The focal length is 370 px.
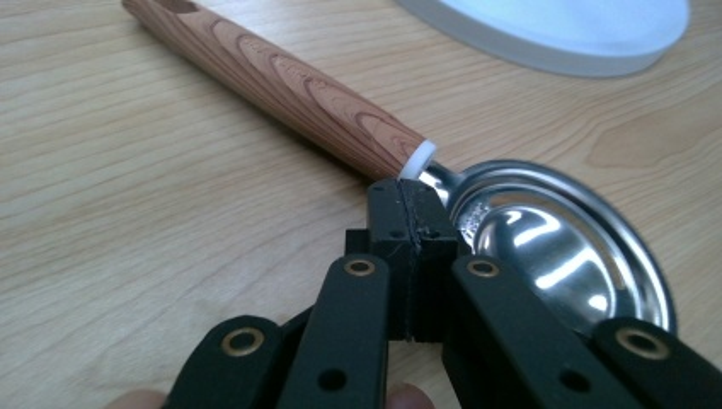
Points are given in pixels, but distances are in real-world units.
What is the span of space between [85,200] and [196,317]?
4.7 cm

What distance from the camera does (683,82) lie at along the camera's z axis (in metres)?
0.193

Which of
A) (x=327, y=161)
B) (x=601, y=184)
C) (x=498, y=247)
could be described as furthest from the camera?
(x=601, y=184)

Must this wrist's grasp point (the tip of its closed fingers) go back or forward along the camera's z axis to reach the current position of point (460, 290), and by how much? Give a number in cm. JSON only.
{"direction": "back", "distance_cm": 4.4}

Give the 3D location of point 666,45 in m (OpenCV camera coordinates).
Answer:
(0.155, -0.081, 0.186)

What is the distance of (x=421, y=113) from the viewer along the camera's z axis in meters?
0.144

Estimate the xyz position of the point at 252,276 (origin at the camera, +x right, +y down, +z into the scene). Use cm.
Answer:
(-2.9, 1.9, 9.9)

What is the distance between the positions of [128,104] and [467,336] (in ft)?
0.400

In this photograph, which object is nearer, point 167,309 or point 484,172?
point 167,309

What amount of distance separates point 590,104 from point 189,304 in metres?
0.180

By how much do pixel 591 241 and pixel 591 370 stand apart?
0.072 metres

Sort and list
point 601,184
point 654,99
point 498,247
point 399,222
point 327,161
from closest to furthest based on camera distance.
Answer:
1. point 399,222
2. point 498,247
3. point 327,161
4. point 601,184
5. point 654,99

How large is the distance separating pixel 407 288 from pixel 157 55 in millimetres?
122

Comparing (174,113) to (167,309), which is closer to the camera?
(167,309)

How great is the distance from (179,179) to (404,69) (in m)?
0.098

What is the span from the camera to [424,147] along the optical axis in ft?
0.332

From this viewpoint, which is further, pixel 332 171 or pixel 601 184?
pixel 601 184

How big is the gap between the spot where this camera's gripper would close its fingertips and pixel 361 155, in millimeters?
20

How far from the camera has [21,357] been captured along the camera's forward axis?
0.081 m

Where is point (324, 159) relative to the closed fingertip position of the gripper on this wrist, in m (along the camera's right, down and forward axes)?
(-0.022, -0.017, 0.012)

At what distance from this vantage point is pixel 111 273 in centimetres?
9.3

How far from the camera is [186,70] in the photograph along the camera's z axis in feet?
0.430

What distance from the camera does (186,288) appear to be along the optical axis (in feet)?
0.311

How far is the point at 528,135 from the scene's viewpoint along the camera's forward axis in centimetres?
14.9

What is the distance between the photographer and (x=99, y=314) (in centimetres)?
8.8

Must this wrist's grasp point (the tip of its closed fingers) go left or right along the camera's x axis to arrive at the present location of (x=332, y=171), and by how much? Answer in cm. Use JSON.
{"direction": "left", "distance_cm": 1.9}

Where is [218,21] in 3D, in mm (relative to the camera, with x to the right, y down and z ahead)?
(-48, -61, 123)
